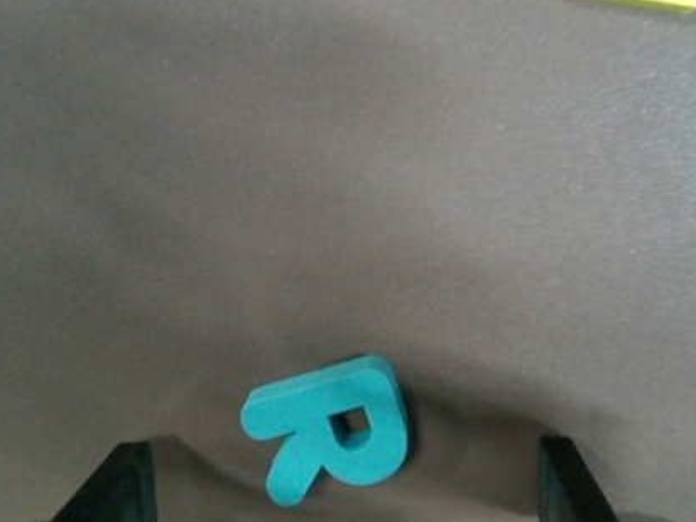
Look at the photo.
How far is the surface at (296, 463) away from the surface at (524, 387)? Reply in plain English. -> A string stretched from the surface at (296, 463) to the surface at (524, 387) would measure 5.2 cm.
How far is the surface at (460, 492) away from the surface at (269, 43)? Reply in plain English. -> A string stretched from the surface at (460, 492) to the surface at (269, 43) would measure 10.7 cm.
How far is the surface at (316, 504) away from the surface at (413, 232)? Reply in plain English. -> A string stretched from the surface at (316, 504) to the surface at (413, 232) would measure 6.8 cm.
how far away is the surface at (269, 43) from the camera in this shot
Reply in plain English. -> The distance between the lens and the surface at (269, 43) is 13.4 cm.
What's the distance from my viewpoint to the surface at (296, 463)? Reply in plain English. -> The photo places the surface at (296, 463) at a depth of 14.5 cm.
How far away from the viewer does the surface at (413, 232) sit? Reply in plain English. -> The surface at (413, 232) lies at roughly 13.9 cm from the camera.
